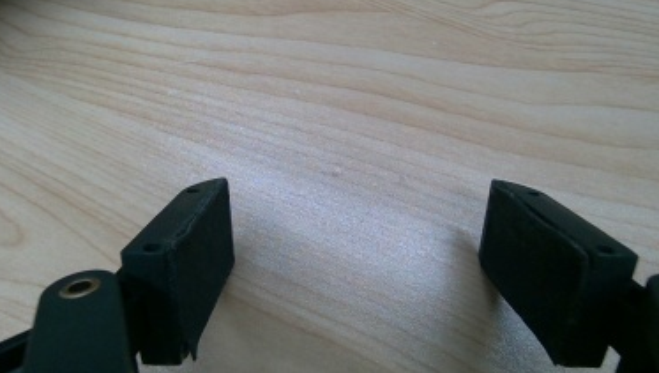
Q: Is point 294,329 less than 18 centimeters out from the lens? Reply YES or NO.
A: YES
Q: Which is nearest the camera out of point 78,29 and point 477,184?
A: point 477,184
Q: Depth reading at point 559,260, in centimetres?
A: 6.5 centimeters
